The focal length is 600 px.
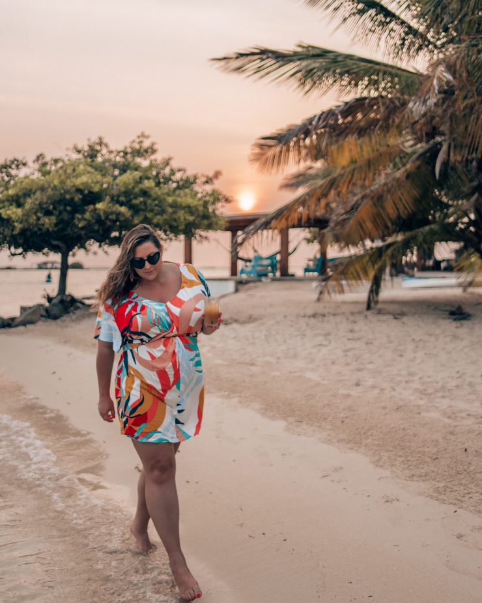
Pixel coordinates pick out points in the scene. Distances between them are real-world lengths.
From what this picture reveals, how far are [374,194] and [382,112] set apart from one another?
1.88 m

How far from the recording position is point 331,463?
4497mm

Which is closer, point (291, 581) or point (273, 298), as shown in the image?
point (291, 581)

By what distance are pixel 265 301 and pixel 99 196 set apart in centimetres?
542

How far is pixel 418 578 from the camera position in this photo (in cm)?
290

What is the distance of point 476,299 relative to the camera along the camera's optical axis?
14949 mm

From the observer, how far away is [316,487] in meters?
4.06

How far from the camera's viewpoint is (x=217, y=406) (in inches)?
243

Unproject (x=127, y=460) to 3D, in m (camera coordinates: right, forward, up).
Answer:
(-0.92, 4.84, -1.29)

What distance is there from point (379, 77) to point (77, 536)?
8496mm

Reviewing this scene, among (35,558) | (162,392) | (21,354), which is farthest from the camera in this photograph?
(21,354)

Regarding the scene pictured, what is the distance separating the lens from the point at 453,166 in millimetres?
11084

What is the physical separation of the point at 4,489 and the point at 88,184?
39.8 ft

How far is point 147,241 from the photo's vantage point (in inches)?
111

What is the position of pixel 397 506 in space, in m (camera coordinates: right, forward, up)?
(0.97, 3.73, -1.26)

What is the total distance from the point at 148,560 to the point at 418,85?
8.21m

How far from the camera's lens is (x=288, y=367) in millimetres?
7950

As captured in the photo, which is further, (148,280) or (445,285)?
(445,285)

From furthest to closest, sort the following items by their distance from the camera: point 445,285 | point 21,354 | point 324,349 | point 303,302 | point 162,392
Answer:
1. point 445,285
2. point 303,302
3. point 21,354
4. point 324,349
5. point 162,392

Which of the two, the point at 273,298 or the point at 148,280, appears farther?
the point at 273,298

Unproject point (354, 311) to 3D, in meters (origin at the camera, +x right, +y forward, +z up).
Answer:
(2.45, 13.20, -0.23)

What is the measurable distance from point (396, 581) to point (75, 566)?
1646 mm

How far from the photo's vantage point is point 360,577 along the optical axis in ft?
9.62
